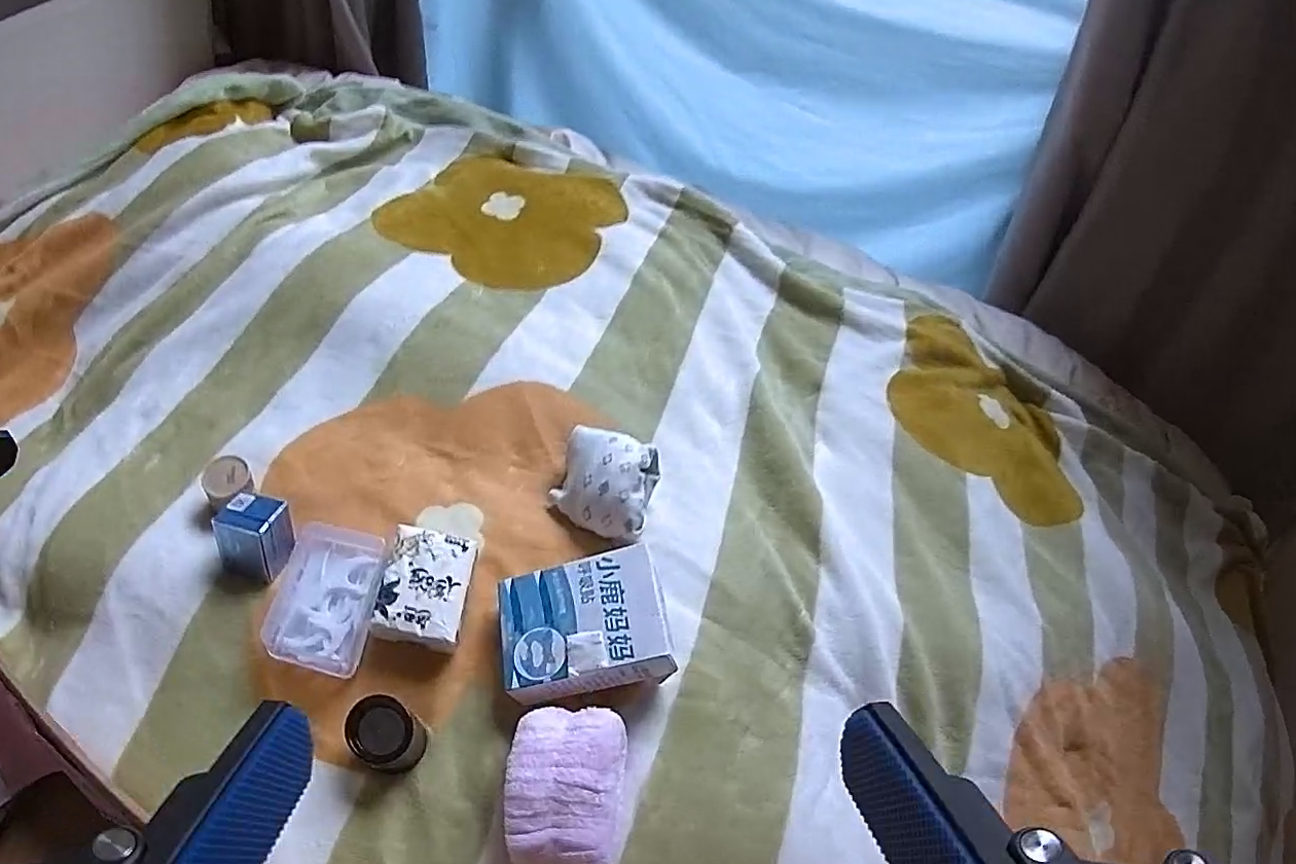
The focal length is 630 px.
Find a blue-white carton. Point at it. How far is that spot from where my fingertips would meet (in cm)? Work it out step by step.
Where the fingertips would meet: pixel (575, 700), depth ≈ 12.9 cm
Blue-white carton: pixel (585, 626), depth ≈ 30.5 cm
Forward = object depth - fingertip depth = 30.5 - 12.9 = 17.6 cm
Right of the fingertips ≈ 0.6 cm
Down from the fingertips ≈ 1.3 cm
Distance = √(forward² + right² + down²) = √(17.6² + 0.6² + 1.3²) = 17.7 cm
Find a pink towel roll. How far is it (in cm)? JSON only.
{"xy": [565, 788], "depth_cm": 25.1}
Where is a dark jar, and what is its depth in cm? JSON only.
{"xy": [385, 734], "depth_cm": 28.0}
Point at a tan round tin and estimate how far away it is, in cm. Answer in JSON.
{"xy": [228, 479], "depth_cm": 33.1}
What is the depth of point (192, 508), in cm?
32.5
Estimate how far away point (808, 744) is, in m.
0.308
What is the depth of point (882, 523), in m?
0.384
